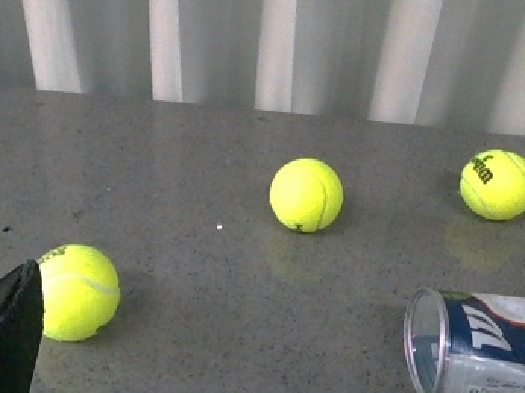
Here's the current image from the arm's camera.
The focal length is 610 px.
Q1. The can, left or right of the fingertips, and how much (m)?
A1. 0.141 to the right

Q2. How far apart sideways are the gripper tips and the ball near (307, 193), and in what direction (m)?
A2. 0.060 to the right

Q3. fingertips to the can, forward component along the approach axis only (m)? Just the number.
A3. 0.182

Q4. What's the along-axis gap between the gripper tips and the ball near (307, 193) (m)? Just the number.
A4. 0.367

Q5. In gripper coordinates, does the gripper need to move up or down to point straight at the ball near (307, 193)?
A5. down

